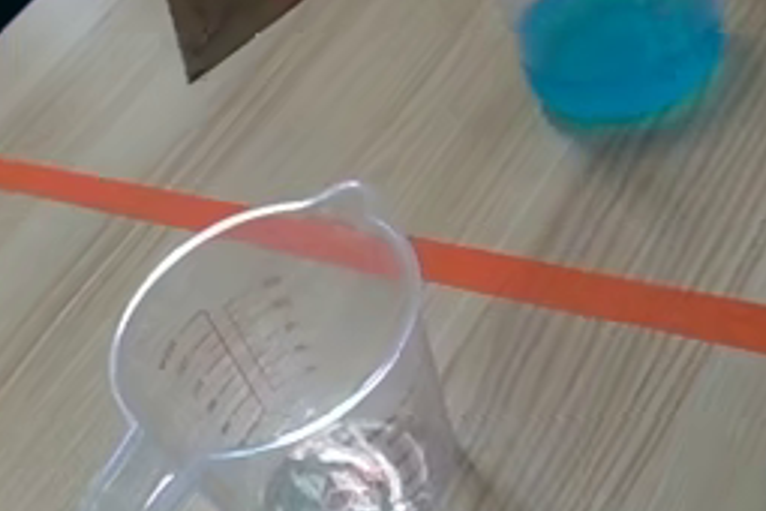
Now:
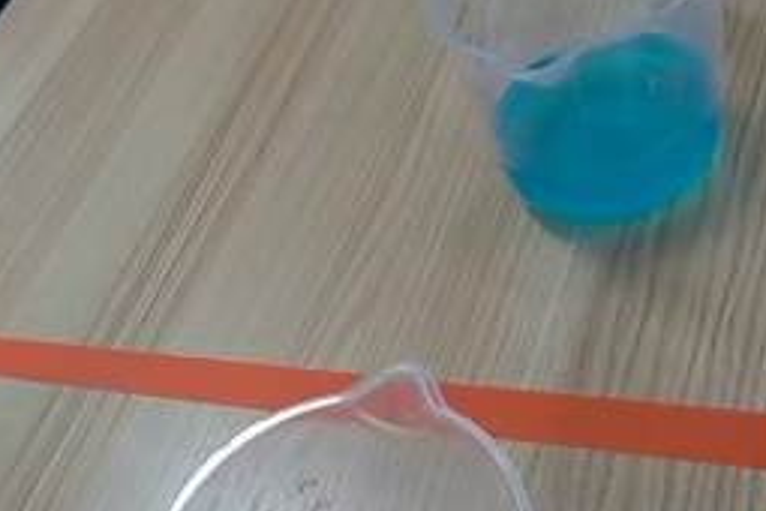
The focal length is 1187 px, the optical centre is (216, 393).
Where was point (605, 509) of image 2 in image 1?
[534, 353]
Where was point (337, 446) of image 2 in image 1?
[298, 250]
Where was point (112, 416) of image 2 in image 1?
[152, 242]
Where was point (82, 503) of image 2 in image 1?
[112, 308]
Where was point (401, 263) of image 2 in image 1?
[421, 141]
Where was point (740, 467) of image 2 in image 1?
[656, 330]
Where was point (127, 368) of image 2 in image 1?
[173, 205]
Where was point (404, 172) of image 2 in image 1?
[443, 66]
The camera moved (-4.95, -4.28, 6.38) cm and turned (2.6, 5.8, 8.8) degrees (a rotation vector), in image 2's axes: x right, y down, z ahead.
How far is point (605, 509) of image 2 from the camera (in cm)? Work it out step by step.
In image 1: (534, 353)
Lens distortion: small
With the camera's turn undone = (534, 353) rotated by (-2.6, -5.8, -8.8) degrees = (403, 369)
Disparity in x = 403 − 605 = -202 px
Pixels from centre = 403 − 216 = 187 px
Depth = (focal length × move right − pixels from centre × move ahead) / disparity = (1187 × (-4.95) − 187 × 6.38) / (-202) = (-5875.65 − 1193.06) / (-202) = -7068.71 / (-202) = 35.0 cm
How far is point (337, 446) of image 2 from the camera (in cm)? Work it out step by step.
In image 1: (298, 250)
Lens distortion: small
With the camera's turn undone = (298, 250) rotated by (-2.6, -5.8, -8.8) degrees = (159, 303)
Disparity in x = 159 − 337 = -178 px
Pixels from centre = 159 − 216 = -57 px
Depth = (focal length × move right − pixels from centre × move ahead) / disparity = (1187 × (-4.95) − (-57) × 6.38) / (-178) = (-5875.65 − (-363.66)) / (-178) = -5511.99 / (-178) = 31.0 cm
